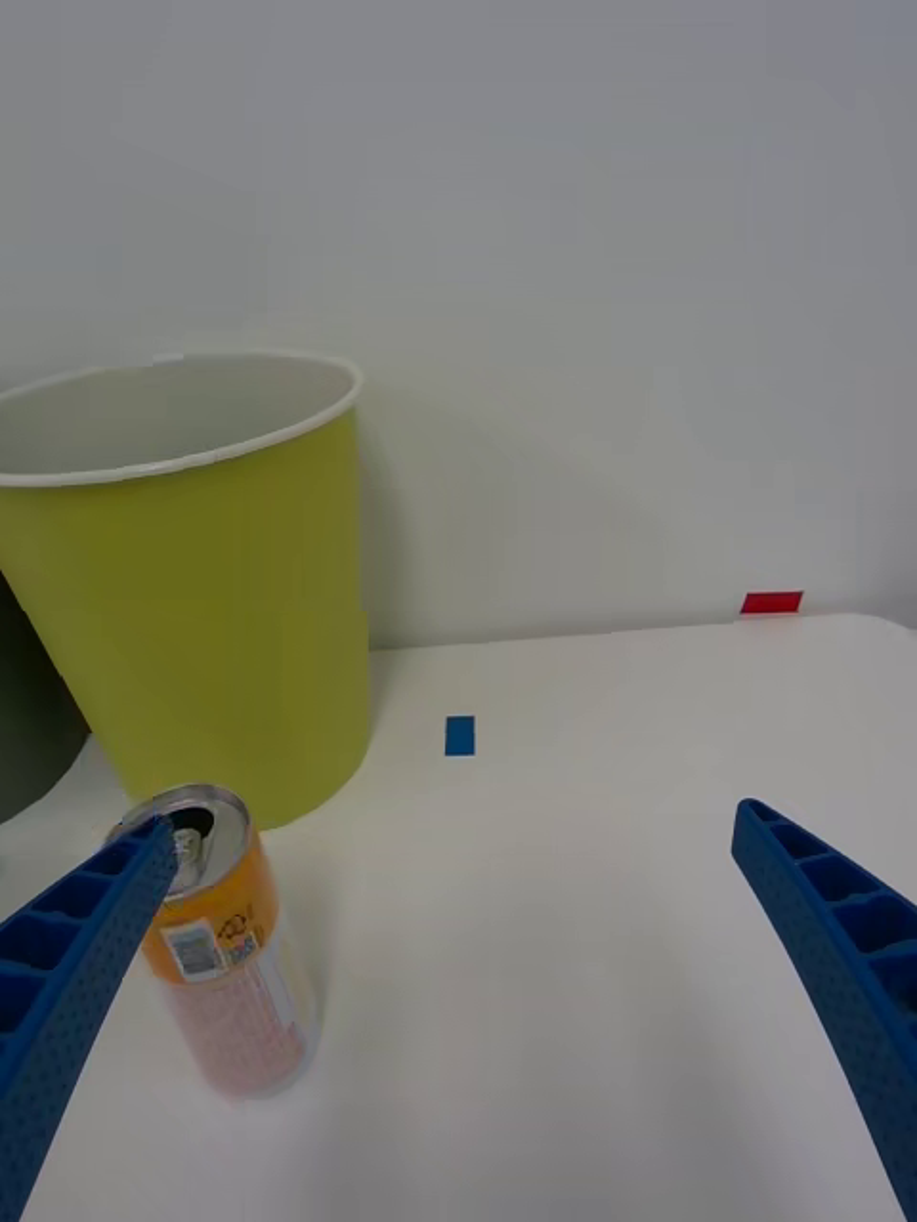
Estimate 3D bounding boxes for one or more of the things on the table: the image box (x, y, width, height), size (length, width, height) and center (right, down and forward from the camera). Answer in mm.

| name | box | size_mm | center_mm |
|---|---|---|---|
| orange soda can | [109, 785, 208, 311] | [49, 47, 132] | [-87, 135, 289] |

